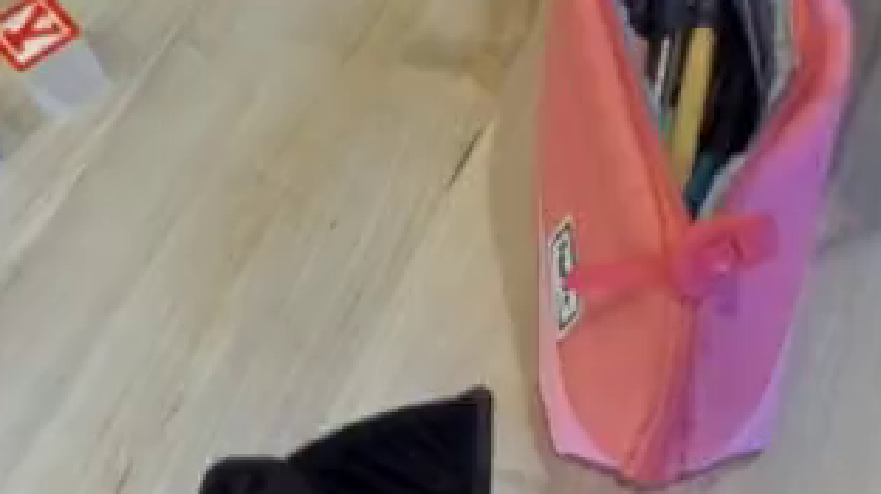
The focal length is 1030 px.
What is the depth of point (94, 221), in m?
0.40
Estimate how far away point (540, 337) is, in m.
0.35
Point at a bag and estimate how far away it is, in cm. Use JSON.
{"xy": [673, 263], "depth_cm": 28.2}
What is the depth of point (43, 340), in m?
0.38
